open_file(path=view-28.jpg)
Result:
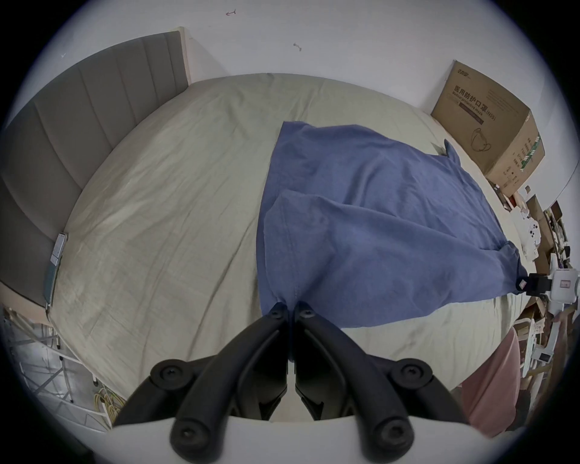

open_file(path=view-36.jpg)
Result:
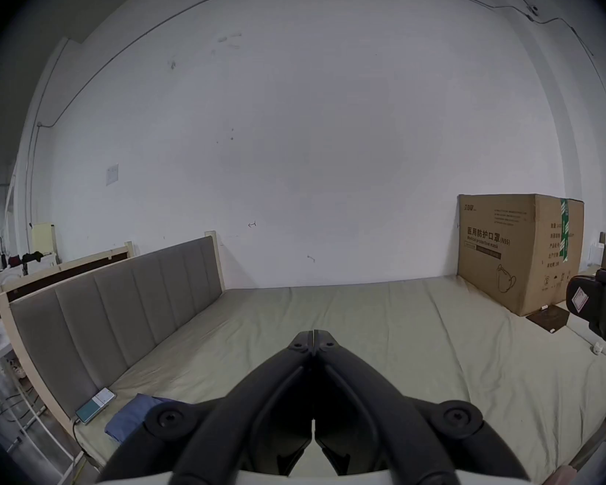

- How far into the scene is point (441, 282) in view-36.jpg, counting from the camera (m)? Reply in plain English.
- Approximately 1.003 metres.
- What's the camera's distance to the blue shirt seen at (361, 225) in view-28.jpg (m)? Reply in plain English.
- That's 0.188 metres.
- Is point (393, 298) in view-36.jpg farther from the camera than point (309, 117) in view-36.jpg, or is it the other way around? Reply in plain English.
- I'd go with point (309, 117) in view-36.jpg.
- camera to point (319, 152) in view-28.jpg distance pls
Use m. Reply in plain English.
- It's about 0.260 metres away.
